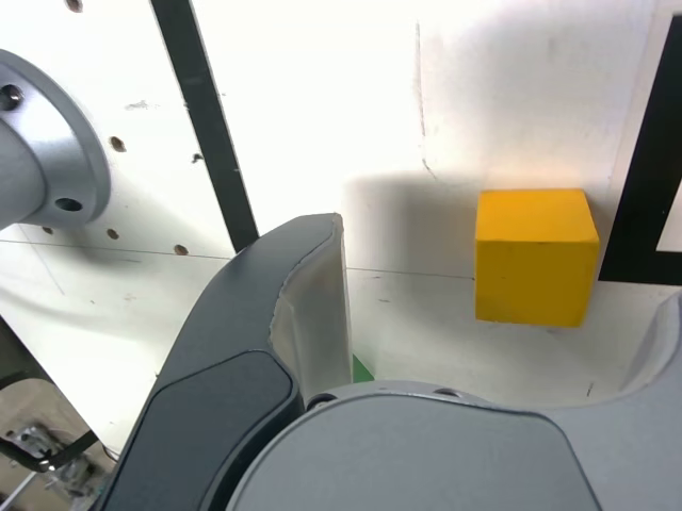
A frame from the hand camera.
### Find a yellow cube and give the pixel. If something is missing from the image, reply "null".
x=534, y=256

